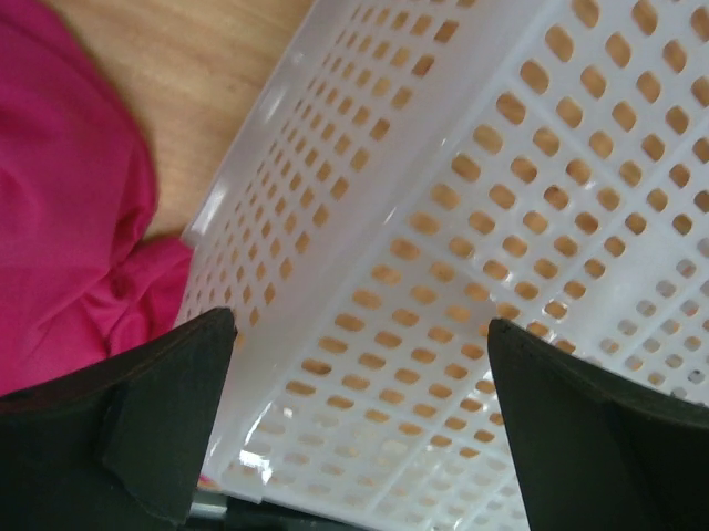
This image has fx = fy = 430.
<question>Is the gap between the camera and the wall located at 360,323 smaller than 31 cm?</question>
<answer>Yes.</answer>
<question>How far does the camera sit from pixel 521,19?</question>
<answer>Roughly 11.0 cm.</answer>
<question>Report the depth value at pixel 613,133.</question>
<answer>Roughly 12.7 cm.</answer>
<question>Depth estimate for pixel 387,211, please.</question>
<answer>Roughly 12.1 cm.</answer>
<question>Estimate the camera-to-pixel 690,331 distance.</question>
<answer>Roughly 16.3 cm.</answer>
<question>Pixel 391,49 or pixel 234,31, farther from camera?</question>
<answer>Pixel 234,31.</answer>
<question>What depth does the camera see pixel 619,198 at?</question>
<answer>Roughly 13.6 cm.</answer>
